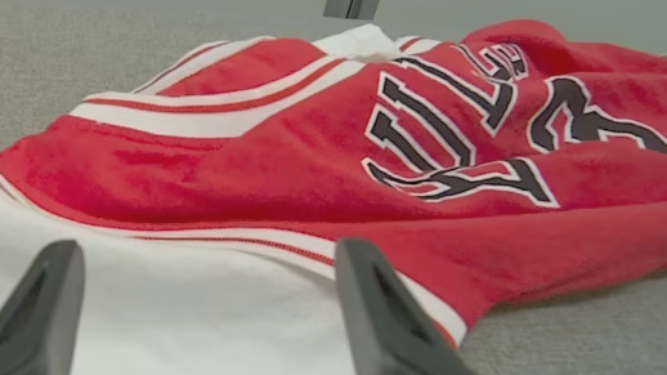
[INFO] closest between point (580, 200) and point (19, 30): point (580, 200)
[INFO] depth to point (592, 222) (centimeters): 22.6
[INFO] viewer distance to point (426, 367) (centimeters): 7.8
[INFO] point (180, 129) distance from lens (centimeters): 22.5
[INFO] point (599, 258) range from camera (centimeters): 22.5
[INFO] lens-to-point (665, 211) distance (centimeters): 24.1
